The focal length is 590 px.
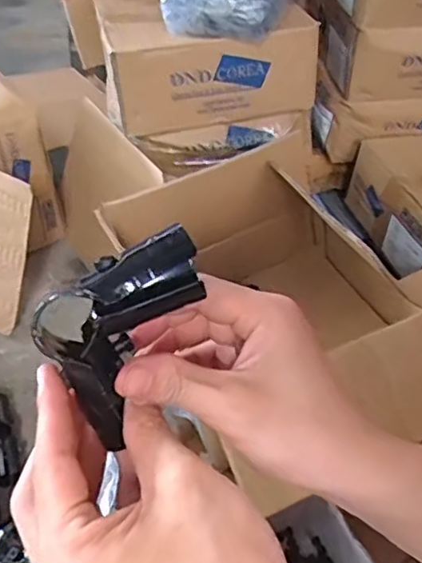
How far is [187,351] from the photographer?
34.7cm

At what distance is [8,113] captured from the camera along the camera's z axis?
96.3 cm

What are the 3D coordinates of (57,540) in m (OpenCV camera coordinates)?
(-0.056, 0.095, 0.227)

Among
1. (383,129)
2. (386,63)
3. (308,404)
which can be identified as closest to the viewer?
(308,404)

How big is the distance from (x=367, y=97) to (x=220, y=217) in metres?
0.351

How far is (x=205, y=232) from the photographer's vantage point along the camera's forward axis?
3.017 feet

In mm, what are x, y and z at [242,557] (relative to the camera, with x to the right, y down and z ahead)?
(12, 101, 223)

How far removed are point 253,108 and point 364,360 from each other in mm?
452

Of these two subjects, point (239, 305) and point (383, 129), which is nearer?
point (239, 305)

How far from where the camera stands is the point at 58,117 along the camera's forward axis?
1.265m

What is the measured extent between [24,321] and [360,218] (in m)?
0.621

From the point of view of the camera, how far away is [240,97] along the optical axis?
36.17 inches

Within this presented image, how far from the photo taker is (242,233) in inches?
36.88

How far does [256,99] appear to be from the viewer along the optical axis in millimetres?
926

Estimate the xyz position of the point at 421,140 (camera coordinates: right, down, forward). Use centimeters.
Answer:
(39.6, -26.5, 106.7)

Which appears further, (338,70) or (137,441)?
(338,70)

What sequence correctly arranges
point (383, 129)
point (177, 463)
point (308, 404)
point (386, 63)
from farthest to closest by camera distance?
1. point (383, 129)
2. point (386, 63)
3. point (308, 404)
4. point (177, 463)

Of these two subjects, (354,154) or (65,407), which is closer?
(65,407)

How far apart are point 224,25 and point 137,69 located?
5.58 inches

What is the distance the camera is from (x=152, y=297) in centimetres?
27.7

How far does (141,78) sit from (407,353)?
540 mm

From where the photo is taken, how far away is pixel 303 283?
100.8 centimetres

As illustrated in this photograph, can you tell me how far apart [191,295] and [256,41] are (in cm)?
67.0
